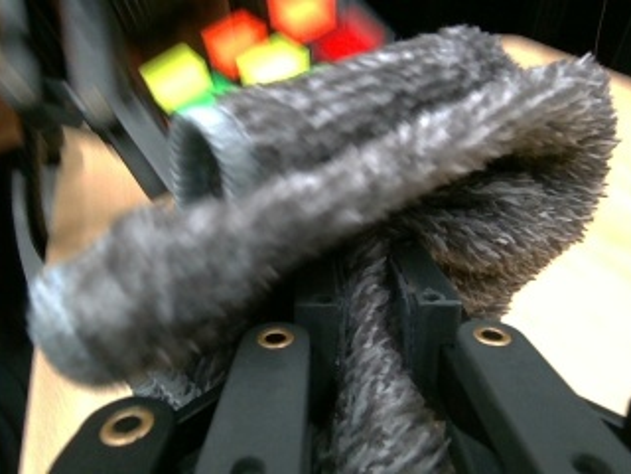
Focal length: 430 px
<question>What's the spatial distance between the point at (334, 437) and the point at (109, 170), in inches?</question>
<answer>14.2</answer>
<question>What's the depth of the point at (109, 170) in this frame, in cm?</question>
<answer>37.1</answer>
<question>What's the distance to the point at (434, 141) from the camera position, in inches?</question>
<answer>3.1</answer>
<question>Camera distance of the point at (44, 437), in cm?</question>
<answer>19.8</answer>
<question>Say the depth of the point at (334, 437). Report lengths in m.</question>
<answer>0.074</answer>
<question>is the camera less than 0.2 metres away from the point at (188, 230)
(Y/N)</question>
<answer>Y</answer>
